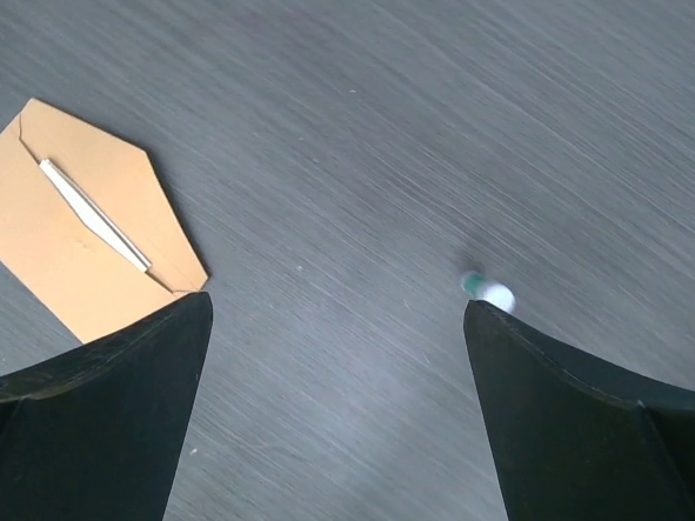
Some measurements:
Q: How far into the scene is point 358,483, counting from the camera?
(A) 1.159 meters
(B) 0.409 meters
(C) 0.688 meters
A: B
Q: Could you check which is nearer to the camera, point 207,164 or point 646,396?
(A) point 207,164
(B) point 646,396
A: B
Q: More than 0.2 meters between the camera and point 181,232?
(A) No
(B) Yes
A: B
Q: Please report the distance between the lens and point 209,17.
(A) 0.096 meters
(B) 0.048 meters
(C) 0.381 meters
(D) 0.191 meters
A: C
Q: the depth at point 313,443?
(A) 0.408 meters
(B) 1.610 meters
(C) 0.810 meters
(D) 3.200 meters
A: A
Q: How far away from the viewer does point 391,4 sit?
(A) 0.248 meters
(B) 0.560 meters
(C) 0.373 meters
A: C
